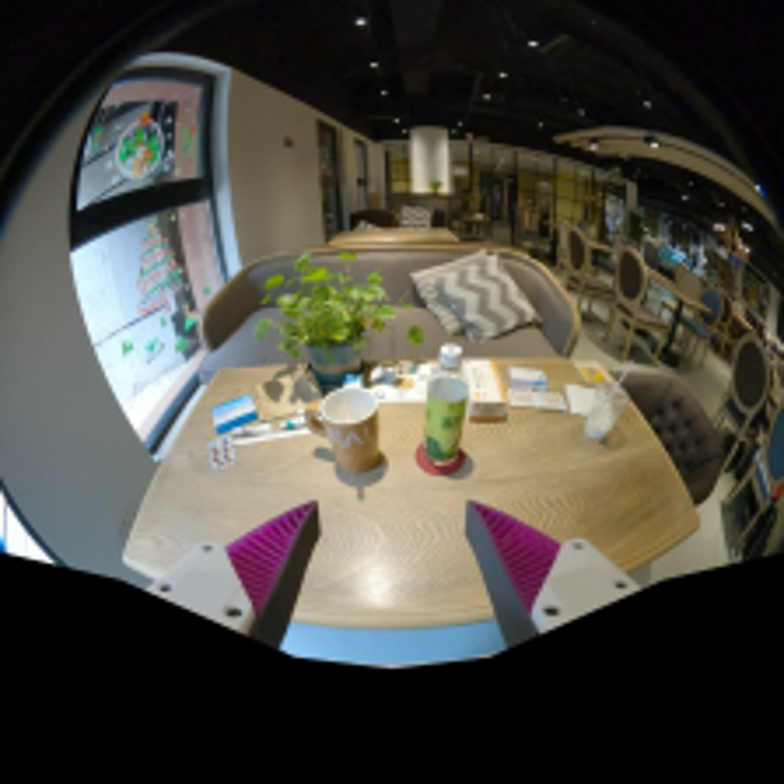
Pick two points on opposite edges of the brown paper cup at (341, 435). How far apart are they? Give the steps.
Physical size ~ 12.9 cm
Endpoints: (339, 390), (344, 466)
Size in pixels = sqrt((344 - 339)**2 + (466 - 390)**2) = 76 px
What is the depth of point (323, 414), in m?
0.455
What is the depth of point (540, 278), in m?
1.355
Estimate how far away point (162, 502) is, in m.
0.438
